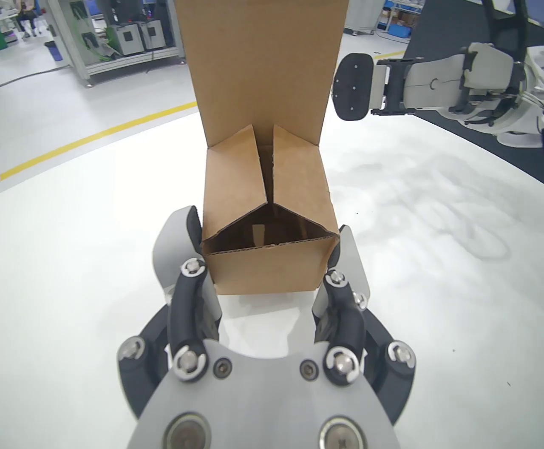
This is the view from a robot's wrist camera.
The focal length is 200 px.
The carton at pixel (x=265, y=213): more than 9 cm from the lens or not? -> Yes
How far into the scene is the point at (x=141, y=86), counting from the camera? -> 212.2 cm
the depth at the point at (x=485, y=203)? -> 26.9 cm
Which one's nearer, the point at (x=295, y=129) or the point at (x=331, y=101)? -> The point at (x=295, y=129)
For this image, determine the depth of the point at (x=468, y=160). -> 33.3 cm
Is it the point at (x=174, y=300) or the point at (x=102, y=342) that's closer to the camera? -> The point at (x=174, y=300)
